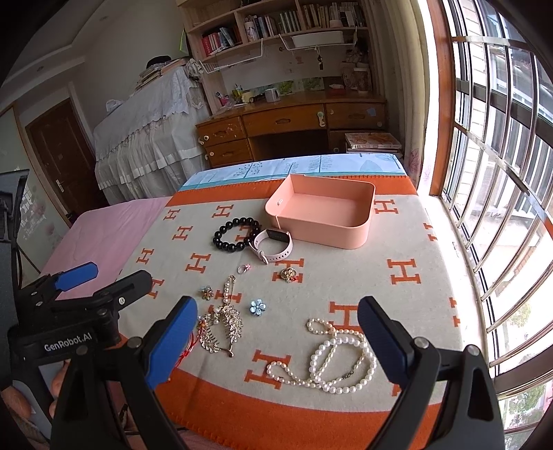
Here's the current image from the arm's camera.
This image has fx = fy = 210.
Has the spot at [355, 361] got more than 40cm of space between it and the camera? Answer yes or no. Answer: no
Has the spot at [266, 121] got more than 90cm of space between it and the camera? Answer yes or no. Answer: yes
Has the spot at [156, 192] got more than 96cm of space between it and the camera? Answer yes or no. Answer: yes
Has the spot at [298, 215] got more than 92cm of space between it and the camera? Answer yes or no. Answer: no
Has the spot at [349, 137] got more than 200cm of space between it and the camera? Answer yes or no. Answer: no
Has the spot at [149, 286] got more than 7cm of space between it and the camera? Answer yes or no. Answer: yes
